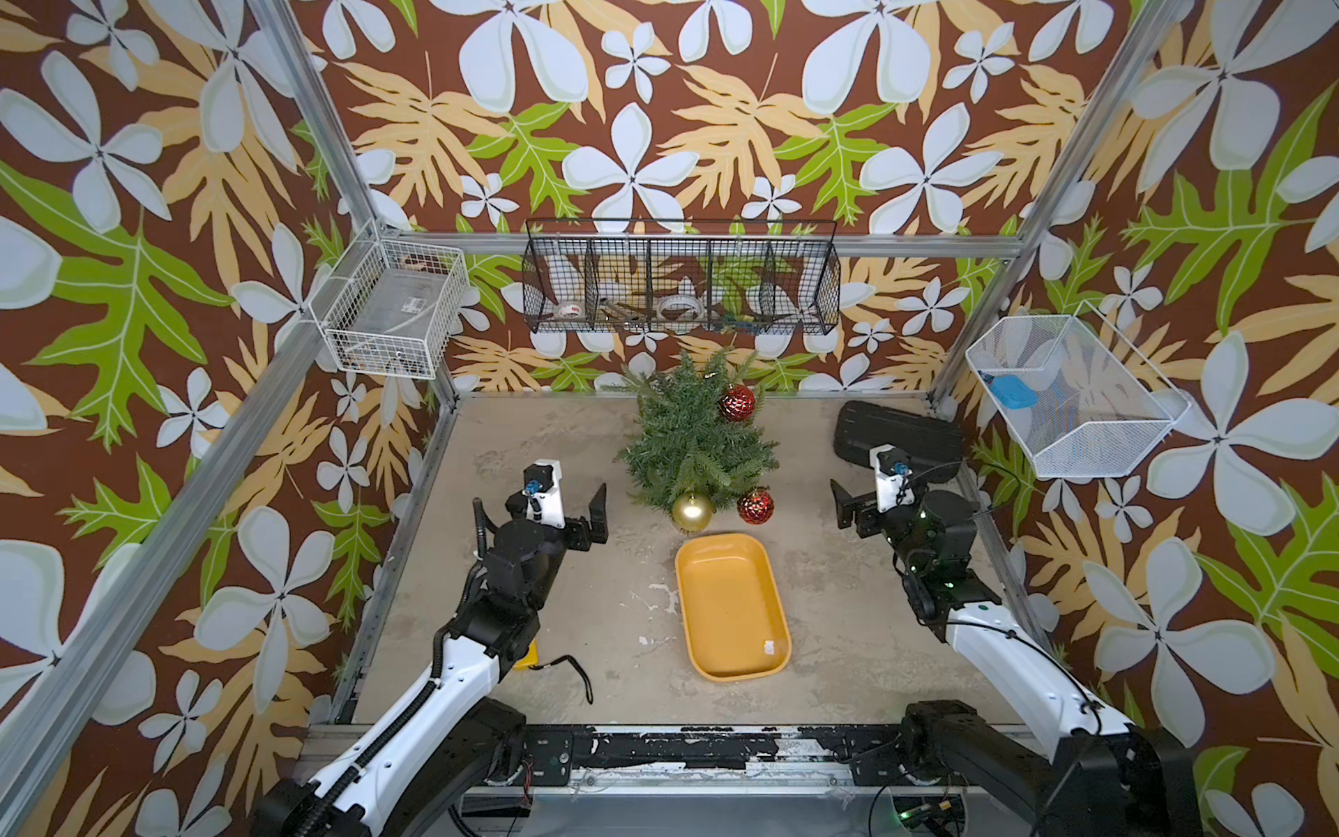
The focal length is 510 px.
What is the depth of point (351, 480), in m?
0.885
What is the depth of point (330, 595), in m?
0.833
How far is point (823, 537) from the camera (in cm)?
99.4
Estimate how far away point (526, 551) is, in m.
0.575
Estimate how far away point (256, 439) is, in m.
0.635
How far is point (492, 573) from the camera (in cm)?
56.6
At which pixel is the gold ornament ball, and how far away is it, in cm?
(692, 511), 73.0 cm
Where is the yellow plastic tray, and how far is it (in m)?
(736, 630), 0.858 m
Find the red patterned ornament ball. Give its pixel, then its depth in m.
(737, 402), 0.735 m
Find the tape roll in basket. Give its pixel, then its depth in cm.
(690, 305), 99.5 cm
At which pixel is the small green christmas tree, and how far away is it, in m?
(679, 439), 0.782 m
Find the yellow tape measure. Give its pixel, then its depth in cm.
(588, 689), 81.6 cm
